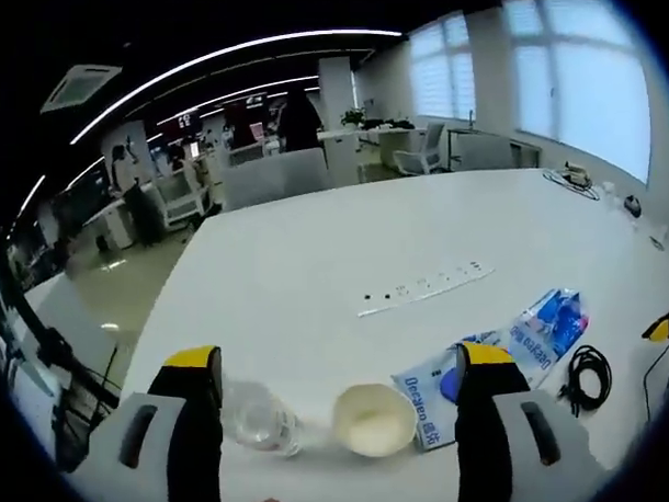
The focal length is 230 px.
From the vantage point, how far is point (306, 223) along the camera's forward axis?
2.126 feet

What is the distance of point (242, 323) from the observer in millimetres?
363

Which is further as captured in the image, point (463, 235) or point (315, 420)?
point (463, 235)

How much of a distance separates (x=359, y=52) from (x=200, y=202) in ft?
16.728

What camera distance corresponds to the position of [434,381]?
0.741 feet

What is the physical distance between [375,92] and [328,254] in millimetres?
5945

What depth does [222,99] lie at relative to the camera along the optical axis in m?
3.892

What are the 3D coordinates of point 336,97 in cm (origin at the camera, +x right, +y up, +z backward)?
(2.3, 372.2, -472.1)

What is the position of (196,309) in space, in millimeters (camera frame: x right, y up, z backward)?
(-279, -120, -400)

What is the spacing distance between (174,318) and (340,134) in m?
2.990

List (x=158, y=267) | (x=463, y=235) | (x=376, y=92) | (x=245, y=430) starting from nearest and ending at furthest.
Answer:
(x=245, y=430) < (x=463, y=235) < (x=158, y=267) < (x=376, y=92)

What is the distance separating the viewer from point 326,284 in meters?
0.424

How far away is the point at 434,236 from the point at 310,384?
1.362 ft

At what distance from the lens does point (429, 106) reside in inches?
126.09

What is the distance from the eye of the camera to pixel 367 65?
15.105 ft

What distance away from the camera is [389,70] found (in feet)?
12.591

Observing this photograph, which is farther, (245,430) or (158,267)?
(158,267)

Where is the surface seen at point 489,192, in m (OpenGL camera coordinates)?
(0.569, 0.213, -0.693)

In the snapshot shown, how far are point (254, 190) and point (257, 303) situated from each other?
0.637 metres

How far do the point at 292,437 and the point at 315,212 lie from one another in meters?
0.617

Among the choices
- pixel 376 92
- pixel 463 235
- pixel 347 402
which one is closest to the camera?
pixel 347 402

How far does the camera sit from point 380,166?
3994 mm

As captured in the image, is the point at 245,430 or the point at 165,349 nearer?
the point at 245,430
